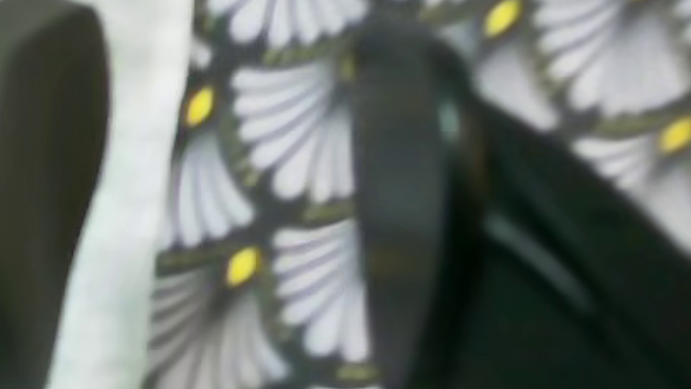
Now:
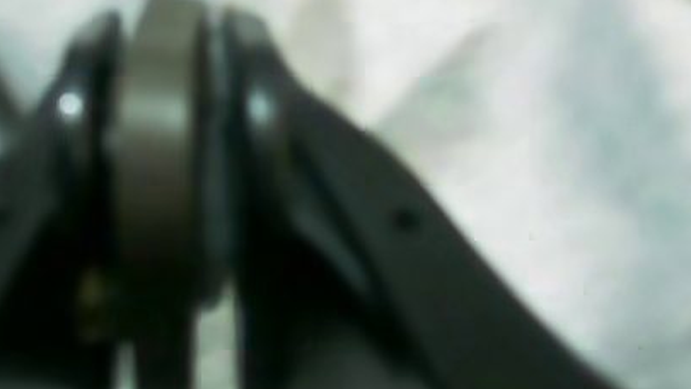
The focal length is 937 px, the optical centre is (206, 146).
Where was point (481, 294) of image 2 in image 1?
on the gripper
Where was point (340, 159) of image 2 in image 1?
on the gripper
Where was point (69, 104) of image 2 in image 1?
on the gripper
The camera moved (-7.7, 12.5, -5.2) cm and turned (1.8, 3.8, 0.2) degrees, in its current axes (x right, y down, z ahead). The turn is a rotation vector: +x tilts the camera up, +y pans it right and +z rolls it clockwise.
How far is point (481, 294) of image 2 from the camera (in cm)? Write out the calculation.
In image 1: it moves with the camera, so can't triangulate
Depth by eye: about 7.4 cm
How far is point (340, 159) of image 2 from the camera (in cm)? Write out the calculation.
In image 1: it moves with the camera, so can't triangulate
Depth by eye: about 9.1 cm
